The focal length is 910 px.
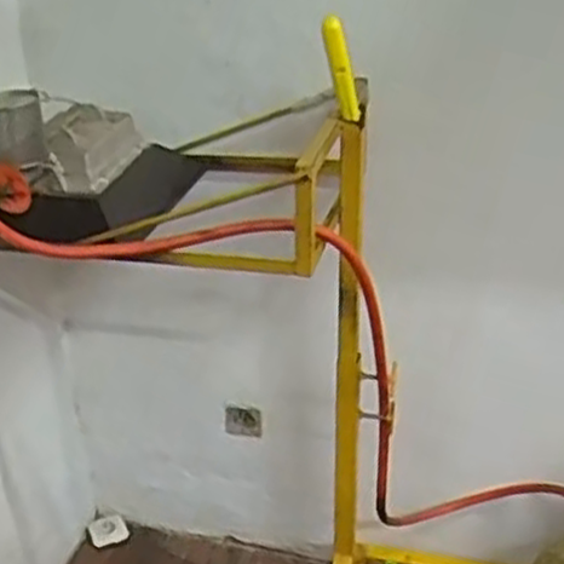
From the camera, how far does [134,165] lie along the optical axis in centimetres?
141.1

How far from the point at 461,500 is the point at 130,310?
71.9 cm

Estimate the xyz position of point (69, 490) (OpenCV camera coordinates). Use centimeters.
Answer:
(-47.9, 47.2, 199.9)

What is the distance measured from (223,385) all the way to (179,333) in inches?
5.60

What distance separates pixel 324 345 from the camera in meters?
1.643

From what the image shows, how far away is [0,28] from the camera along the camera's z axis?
1535mm

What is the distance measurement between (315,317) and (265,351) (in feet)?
0.481

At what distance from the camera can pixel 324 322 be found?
1.606 m

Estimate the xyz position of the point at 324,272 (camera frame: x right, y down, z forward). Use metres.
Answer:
(0.068, -0.013, 1.517)

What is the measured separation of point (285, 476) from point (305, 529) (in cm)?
15.3

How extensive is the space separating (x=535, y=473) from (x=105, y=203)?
0.928 meters

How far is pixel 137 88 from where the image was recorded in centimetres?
160.5

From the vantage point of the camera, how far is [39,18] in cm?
151.6

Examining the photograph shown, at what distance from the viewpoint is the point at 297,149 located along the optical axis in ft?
4.903

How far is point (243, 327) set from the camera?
1677 millimetres

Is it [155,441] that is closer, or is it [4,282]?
[4,282]

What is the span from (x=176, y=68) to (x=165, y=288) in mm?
389

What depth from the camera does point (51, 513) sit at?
183.3 cm

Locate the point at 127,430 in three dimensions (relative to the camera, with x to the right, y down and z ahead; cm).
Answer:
(-33.0, 31.7, 191.3)
